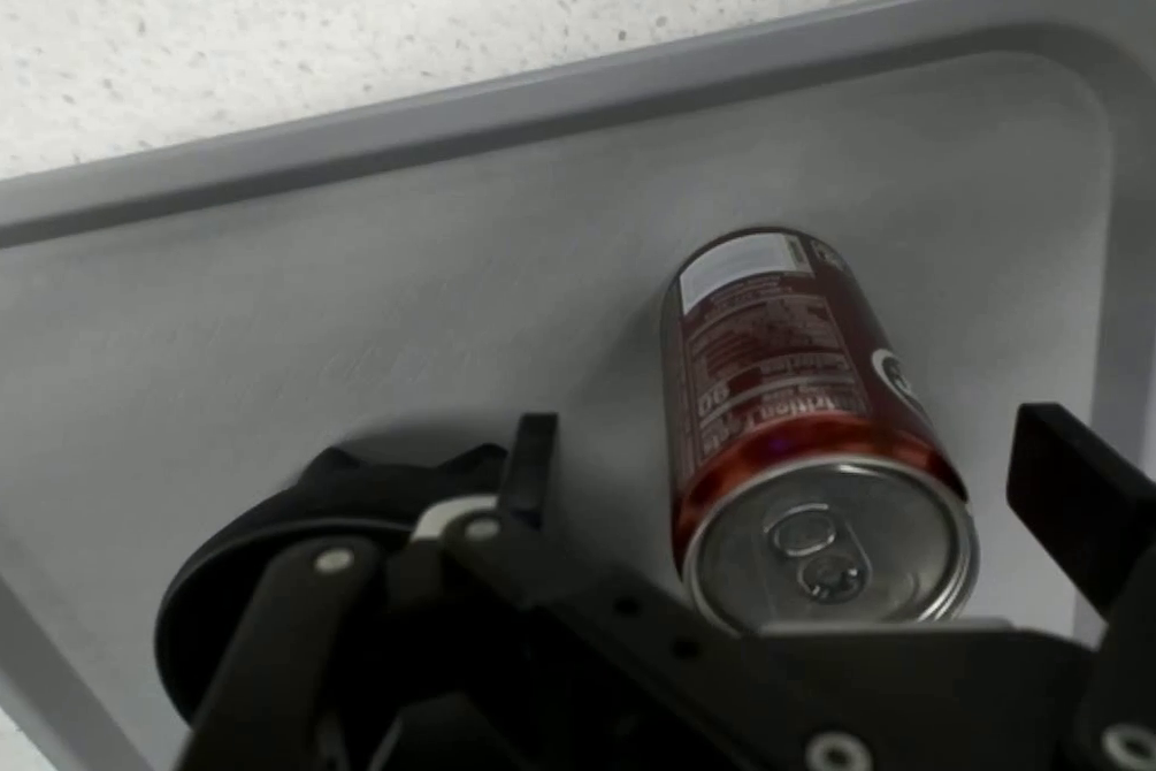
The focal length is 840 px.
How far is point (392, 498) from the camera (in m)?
0.21
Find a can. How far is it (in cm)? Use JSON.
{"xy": [823, 527], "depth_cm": 15.3}
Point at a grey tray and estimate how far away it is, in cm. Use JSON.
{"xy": [193, 308], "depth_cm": 24.5}
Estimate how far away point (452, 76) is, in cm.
21.5
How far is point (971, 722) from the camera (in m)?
0.08
